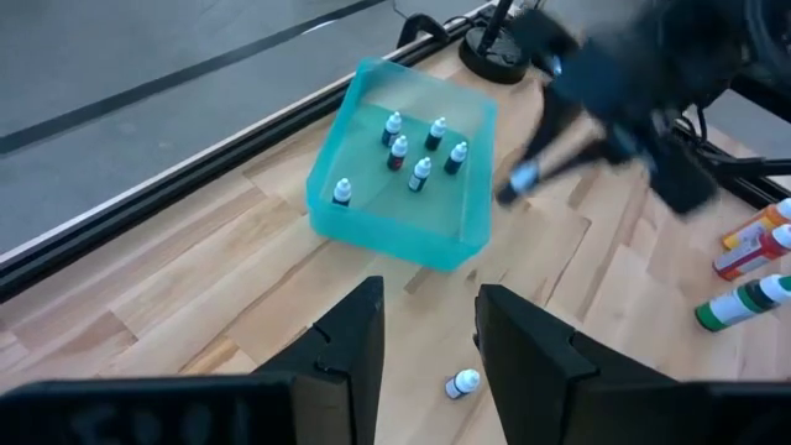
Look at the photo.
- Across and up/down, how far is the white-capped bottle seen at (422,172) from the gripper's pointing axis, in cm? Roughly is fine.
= right: 1, down: 4
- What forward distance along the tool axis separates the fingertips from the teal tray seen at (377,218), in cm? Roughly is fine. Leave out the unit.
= 25
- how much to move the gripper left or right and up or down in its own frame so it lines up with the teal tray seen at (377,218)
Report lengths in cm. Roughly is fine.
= left: 3, down: 6
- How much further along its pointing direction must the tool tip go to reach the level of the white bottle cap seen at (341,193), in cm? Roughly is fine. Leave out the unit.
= 29
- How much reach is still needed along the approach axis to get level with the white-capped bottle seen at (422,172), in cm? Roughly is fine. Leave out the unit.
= 33
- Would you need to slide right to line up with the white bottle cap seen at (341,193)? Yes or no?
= No
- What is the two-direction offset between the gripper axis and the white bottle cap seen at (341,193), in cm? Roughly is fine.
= left: 7, down: 5
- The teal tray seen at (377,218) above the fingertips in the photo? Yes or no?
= Yes
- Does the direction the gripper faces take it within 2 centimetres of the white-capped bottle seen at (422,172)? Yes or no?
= No
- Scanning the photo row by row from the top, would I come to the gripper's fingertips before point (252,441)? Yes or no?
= Yes
